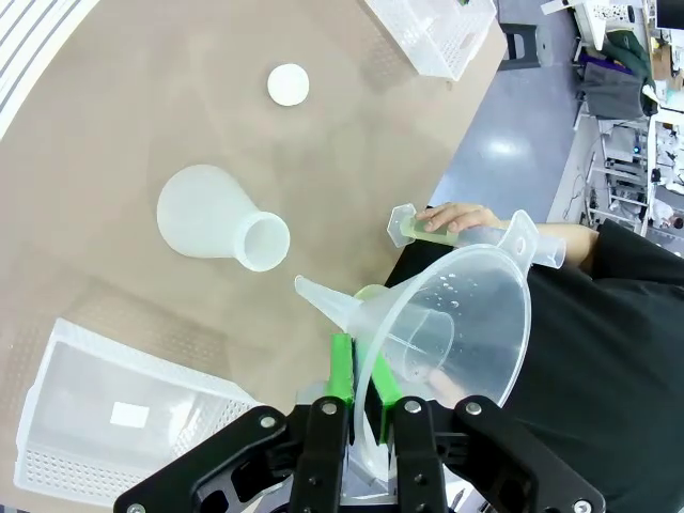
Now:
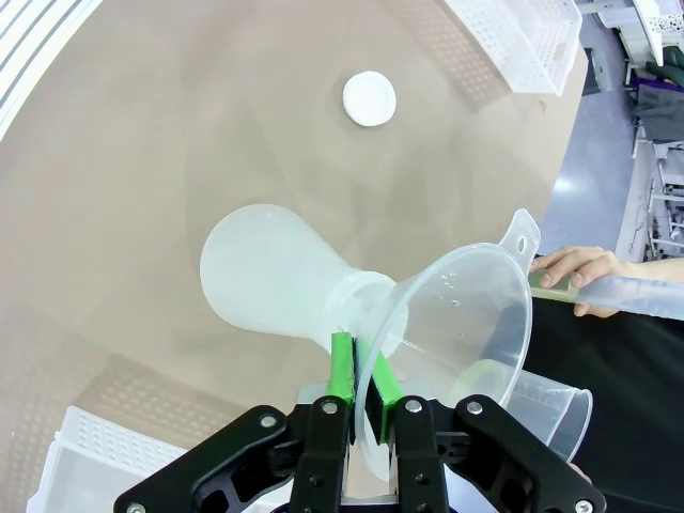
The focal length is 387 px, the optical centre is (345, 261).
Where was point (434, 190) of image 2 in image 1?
[339, 155]
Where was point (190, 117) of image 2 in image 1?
[153, 101]
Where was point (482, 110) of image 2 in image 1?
[388, 91]
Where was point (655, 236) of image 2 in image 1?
[592, 206]
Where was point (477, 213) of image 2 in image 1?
[377, 174]
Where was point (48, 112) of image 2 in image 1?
[48, 98]
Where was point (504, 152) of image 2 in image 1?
[406, 125]
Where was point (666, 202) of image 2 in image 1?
[606, 175]
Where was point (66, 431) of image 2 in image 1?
[60, 333]
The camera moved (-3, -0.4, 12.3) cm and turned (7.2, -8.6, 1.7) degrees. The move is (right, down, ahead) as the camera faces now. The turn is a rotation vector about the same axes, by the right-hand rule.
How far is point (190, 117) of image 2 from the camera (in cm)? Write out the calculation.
In image 1: (153, 101)
Lens distortion: too large to triangulate
Depth ≈ 27.4 cm
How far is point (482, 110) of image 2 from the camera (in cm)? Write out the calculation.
In image 1: (388, 91)
Lens distortion: too large to triangulate
Depth ≈ 44.1 cm
